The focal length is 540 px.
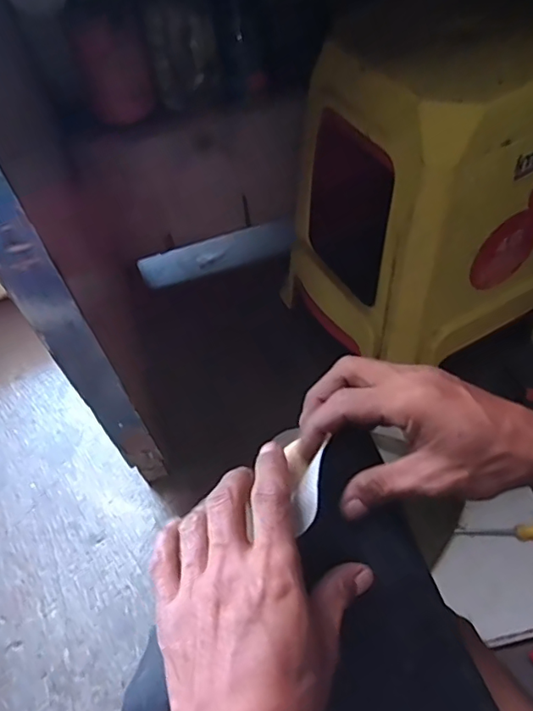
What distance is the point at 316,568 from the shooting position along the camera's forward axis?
1.113ft

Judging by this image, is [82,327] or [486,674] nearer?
[486,674]

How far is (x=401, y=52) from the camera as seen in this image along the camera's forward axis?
636 mm

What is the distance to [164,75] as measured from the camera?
0.759 meters

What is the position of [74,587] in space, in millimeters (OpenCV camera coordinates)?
(-275, 333, 761)

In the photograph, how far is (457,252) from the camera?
2.196 feet

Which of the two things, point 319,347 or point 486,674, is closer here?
point 486,674

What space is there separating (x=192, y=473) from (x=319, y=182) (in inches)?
20.26

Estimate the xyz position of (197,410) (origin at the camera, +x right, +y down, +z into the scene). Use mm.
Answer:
(-120, 98, 944)

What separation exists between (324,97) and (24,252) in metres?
0.417

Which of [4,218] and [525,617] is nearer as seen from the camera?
[4,218]

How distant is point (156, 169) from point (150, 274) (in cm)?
23.3

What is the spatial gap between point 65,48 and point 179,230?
37.6 centimetres

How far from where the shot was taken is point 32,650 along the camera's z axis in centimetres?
71.6

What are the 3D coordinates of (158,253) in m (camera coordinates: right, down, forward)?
(-0.214, -0.199, 1.083)

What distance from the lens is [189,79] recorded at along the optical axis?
2.492 feet

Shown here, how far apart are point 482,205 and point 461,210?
0.095 feet

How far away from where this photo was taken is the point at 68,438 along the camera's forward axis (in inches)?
35.58

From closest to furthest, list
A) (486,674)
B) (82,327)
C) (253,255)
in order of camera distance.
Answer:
(486,674) → (82,327) → (253,255)

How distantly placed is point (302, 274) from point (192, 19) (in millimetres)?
379

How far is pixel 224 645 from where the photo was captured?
25.0 centimetres

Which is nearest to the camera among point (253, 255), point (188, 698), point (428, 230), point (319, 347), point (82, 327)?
point (188, 698)

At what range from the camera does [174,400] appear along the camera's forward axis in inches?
37.03
